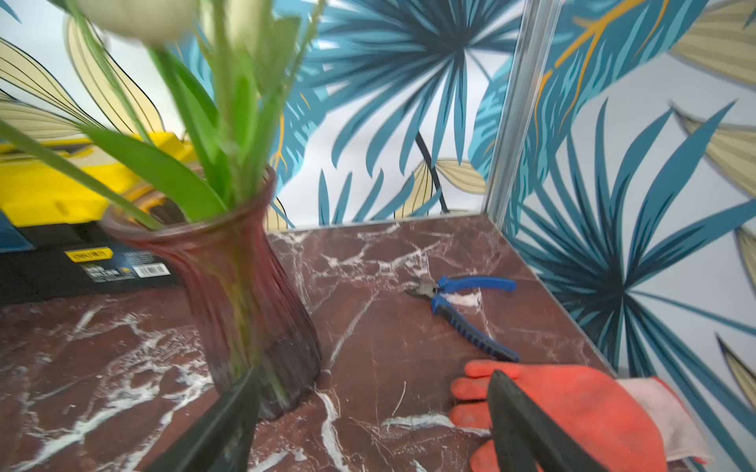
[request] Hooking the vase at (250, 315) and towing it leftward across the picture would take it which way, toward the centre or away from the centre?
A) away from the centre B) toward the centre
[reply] A
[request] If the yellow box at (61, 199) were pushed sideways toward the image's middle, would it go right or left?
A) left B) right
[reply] B
